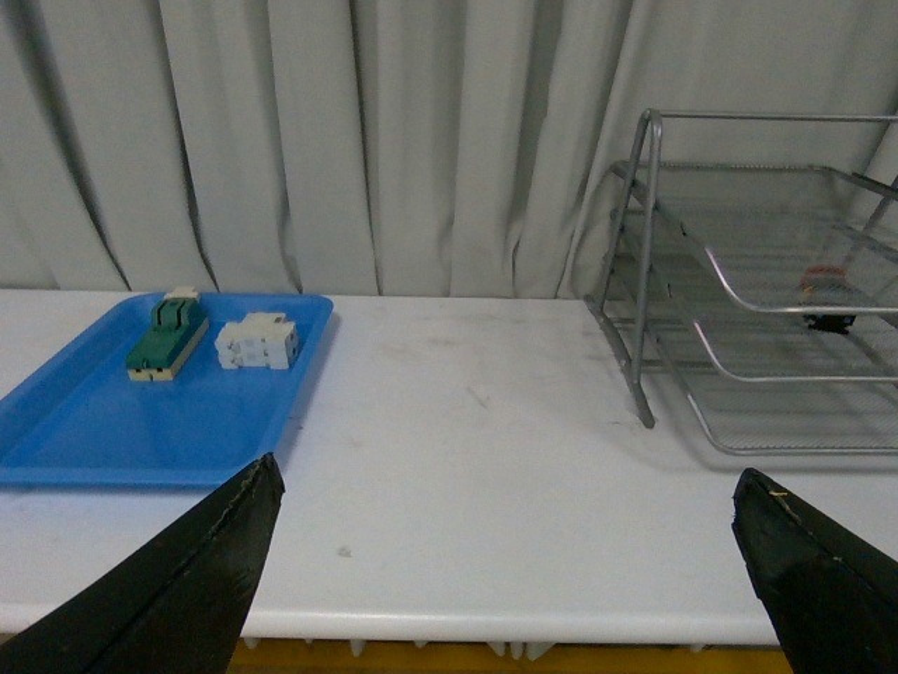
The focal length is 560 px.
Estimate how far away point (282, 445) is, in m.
0.503
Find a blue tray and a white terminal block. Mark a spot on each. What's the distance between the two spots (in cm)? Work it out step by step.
Blue tray: pixel (79, 424), depth: about 52.3 cm
White terminal block: pixel (263, 340), depth: about 58.6 cm
Offset in the image plane: about 17.3 cm
Depth offset = 58.6 - 52.3 = 6.3 cm
Total distance = sqrt(offset in the image plane^2 + depth offset^2) = sqrt(17.3^2 + 6.3^2) = 18.4 cm
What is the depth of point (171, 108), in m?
0.622
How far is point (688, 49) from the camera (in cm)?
58.2
